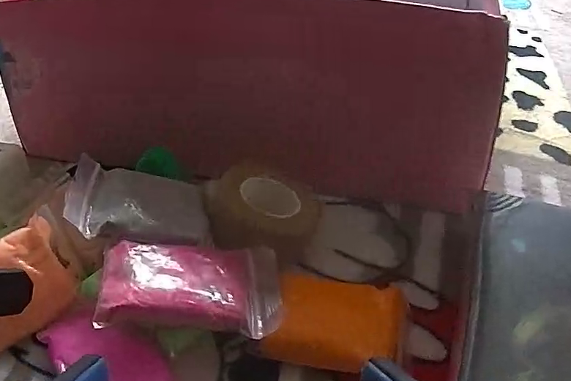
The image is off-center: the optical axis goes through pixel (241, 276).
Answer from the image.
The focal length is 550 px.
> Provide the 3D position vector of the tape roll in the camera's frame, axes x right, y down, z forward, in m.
(0.010, -0.015, 0.236)
